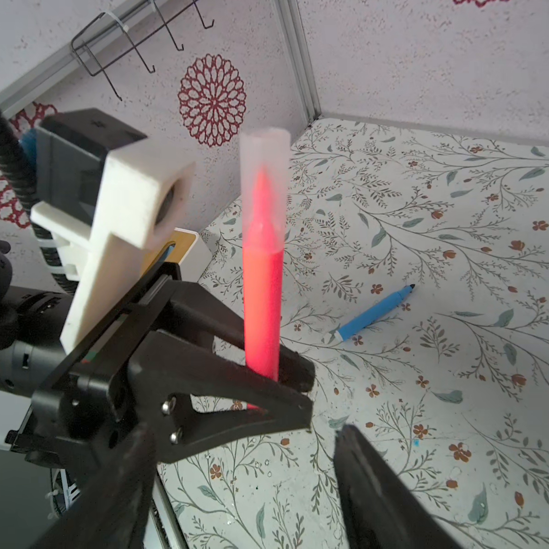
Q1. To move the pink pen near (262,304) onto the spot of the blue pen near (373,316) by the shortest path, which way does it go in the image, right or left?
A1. right

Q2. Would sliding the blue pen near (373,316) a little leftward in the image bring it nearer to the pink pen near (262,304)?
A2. yes

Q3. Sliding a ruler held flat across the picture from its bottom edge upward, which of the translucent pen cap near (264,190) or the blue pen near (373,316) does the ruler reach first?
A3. the blue pen

